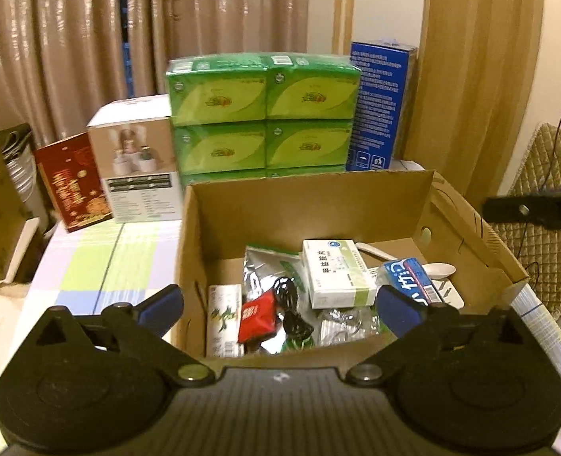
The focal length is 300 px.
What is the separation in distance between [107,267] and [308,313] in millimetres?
313

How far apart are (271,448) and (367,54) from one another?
47.9cm

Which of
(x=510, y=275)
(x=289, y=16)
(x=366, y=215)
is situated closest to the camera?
(x=510, y=275)

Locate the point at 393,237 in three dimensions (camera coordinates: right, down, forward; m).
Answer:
(0.184, 0.016, 0.457)

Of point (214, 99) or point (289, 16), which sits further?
point (289, 16)

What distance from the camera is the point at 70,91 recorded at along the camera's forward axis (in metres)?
1.004

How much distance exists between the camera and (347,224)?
0.420 m

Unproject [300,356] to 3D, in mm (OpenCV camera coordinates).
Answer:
(14, 91, 196)

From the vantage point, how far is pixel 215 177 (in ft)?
1.500

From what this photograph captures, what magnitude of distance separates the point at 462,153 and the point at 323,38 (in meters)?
0.689

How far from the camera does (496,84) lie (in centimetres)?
61.1

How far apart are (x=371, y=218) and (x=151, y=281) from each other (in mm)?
335

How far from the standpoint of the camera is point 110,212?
18.96 inches

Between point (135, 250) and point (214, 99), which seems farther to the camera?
point (135, 250)

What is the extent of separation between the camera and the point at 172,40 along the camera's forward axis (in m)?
1.038

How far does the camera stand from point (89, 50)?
905 mm

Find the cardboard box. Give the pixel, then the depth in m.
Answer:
(472, 221), 0.318 m

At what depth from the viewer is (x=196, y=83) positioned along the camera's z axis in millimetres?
350
